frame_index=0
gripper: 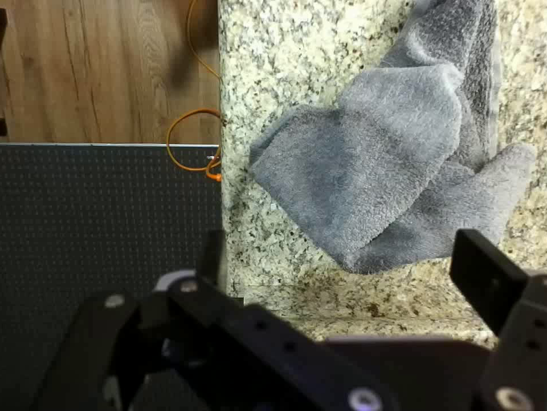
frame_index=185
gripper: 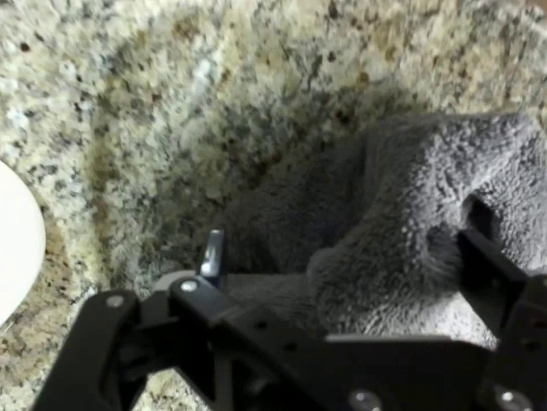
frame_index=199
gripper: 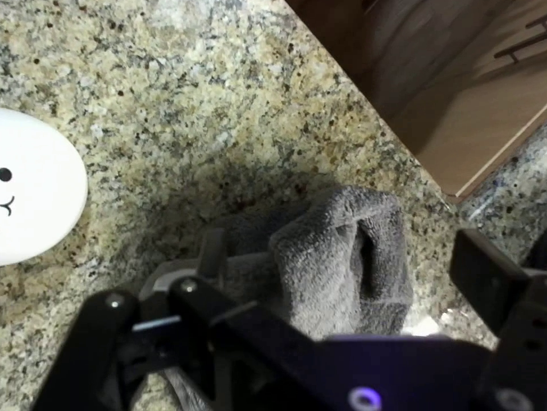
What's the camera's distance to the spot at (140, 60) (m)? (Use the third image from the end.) roughly 1.26m
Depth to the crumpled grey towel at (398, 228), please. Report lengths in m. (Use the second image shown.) roughly 0.15m
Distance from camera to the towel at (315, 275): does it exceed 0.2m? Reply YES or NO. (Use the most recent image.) YES
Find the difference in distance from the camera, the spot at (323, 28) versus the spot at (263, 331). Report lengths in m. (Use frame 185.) roughly 0.15m
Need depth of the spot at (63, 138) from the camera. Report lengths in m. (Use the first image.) roughly 1.35m
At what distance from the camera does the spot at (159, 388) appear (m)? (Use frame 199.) roughly 0.40m
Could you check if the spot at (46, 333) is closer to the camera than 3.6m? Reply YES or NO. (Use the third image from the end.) YES
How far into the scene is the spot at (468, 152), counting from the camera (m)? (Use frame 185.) roughly 0.16m
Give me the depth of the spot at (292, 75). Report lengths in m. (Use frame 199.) roughly 0.40m
